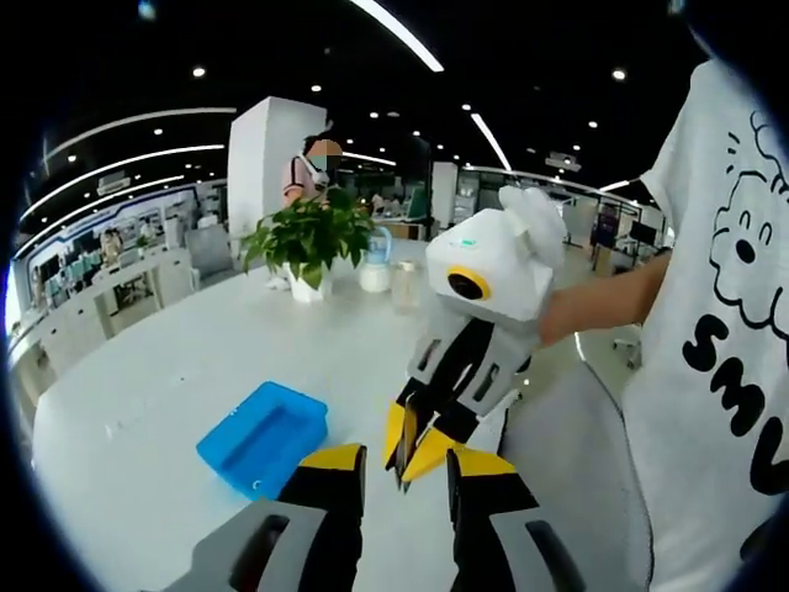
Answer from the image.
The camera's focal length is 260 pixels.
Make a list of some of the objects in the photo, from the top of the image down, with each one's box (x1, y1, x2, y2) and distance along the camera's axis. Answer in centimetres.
1. green potted plant: [242, 189, 374, 302], 58.6 cm
2. gray office chair: [185, 224, 233, 284], 177.0 cm
3. blue and white jug: [360, 227, 392, 294], 80.8 cm
4. clear glass jar: [392, 260, 420, 313], 65.8 cm
5. blue plastic tray: [196, 381, 328, 501], 29.8 cm

